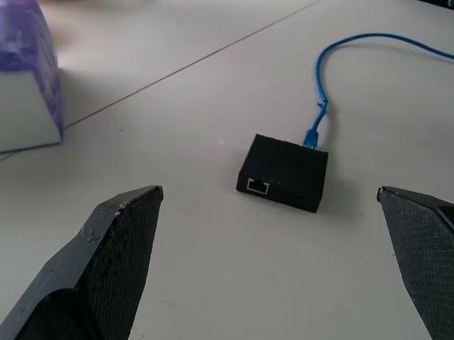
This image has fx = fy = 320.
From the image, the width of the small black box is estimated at 5 cm.
